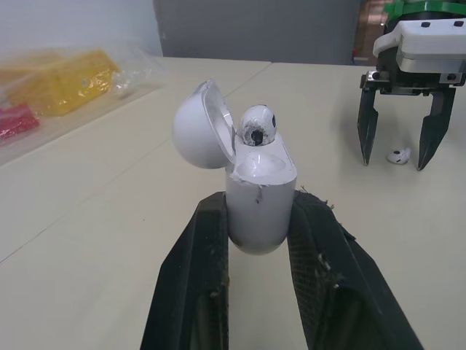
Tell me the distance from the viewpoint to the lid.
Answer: 7.4 centimetres.
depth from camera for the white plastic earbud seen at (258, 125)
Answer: 7.9 centimetres.
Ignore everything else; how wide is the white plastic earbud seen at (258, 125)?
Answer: 1.0 centimetres.
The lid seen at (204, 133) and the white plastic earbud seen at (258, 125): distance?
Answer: 1.5 centimetres.
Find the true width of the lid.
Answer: 1.8 centimetres.
